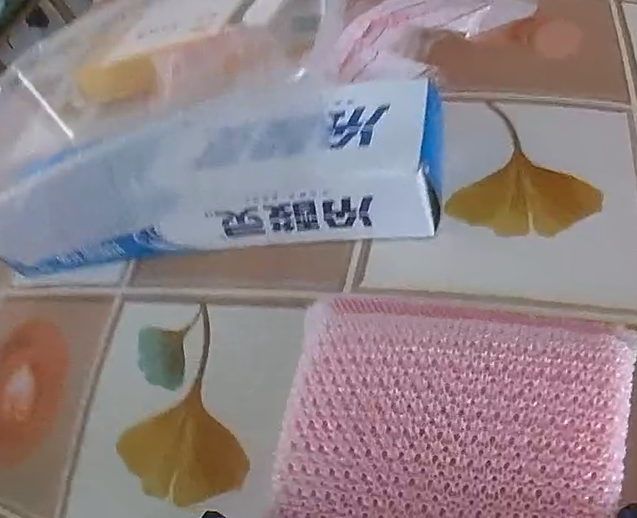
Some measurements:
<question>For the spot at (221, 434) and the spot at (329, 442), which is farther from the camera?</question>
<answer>the spot at (221, 434)</answer>
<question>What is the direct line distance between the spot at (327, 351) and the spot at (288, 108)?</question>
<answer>0.090 m</answer>
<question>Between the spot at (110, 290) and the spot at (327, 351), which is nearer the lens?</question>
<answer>the spot at (327, 351)</answer>
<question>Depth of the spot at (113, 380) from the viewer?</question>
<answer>0.181 m</answer>
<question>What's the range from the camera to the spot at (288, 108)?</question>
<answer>0.175 m</answer>
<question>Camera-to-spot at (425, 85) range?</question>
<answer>0.161 m</answer>
